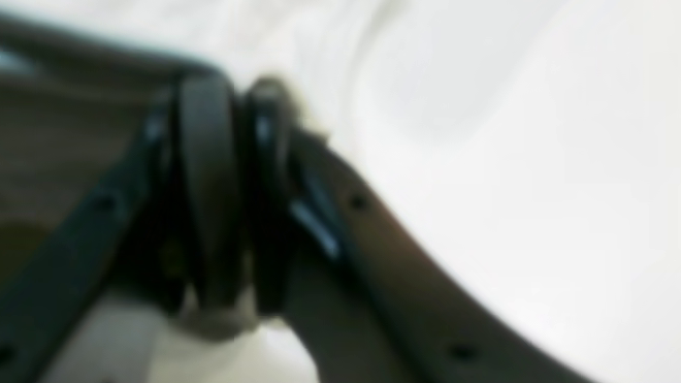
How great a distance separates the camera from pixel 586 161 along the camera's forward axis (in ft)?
1.164

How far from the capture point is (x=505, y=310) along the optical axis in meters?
0.296

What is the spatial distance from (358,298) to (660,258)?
12.40 inches

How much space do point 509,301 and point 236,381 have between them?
5.49 inches

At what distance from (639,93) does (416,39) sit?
0.146 metres

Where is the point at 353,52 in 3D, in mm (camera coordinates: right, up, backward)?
(6, 83, -341)

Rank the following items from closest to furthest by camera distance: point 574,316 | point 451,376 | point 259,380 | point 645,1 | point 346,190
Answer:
point 451,376 → point 346,190 → point 259,380 → point 574,316 → point 645,1

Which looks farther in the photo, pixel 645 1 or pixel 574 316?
pixel 645 1

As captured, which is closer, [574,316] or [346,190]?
[346,190]

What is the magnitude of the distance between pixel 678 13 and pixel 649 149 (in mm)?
134

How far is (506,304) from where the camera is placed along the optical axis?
298mm

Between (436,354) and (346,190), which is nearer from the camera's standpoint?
(436,354)

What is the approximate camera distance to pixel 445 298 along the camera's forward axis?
6.8cm

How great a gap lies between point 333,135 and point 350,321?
24.1 centimetres

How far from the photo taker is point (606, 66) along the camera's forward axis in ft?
1.297

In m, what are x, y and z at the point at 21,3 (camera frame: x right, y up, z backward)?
(-0.180, 0.106, -0.288)

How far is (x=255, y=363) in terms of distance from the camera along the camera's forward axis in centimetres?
24.7

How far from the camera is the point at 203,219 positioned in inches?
3.73

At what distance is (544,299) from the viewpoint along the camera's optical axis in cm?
30.6

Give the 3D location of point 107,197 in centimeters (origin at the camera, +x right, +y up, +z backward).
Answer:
(-3.5, -0.1, -8.1)

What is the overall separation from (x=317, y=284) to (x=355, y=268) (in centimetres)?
1.5

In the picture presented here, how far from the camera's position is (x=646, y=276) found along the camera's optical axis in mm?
331

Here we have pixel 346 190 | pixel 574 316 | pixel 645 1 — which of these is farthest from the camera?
pixel 645 1
